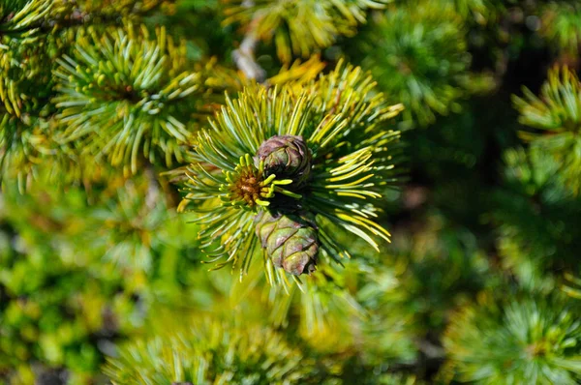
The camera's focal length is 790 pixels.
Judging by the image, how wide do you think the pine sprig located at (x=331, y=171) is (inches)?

4.4 in

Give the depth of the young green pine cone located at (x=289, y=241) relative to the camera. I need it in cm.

34.1 cm

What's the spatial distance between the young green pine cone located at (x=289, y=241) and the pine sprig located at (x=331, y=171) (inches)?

1.8 in

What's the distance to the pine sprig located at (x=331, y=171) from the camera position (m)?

0.366 m

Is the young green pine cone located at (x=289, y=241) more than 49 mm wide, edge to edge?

No

